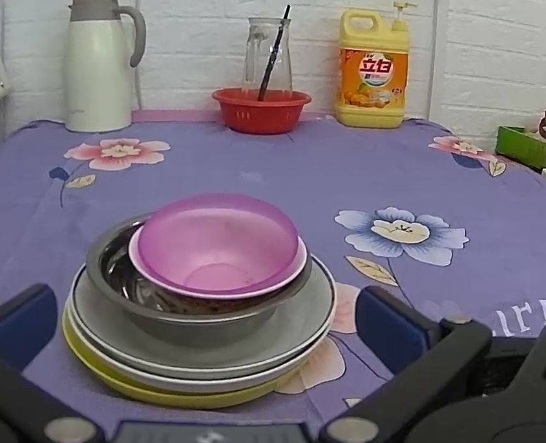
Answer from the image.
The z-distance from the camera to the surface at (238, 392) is 25.6 centimetres.
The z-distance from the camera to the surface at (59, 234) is 44.6 centimetres.
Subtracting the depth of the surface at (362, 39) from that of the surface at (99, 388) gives -61.3 centimetres.
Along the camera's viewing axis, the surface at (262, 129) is 84.4 centimetres out.
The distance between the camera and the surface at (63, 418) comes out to 6.2 centimetres.
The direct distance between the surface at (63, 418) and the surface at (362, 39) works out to 92.7 centimetres.
